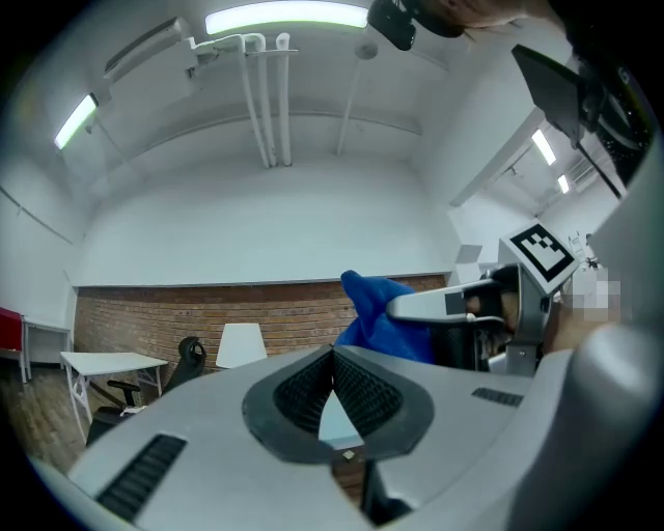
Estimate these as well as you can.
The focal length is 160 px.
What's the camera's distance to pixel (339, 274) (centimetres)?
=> 126 centimetres
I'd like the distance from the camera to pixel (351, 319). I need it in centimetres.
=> 127 centimetres
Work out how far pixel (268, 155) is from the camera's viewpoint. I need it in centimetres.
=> 149 centimetres
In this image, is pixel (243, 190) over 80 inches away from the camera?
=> No
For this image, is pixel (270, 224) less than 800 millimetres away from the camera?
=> No
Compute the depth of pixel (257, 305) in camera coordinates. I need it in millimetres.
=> 1220 millimetres
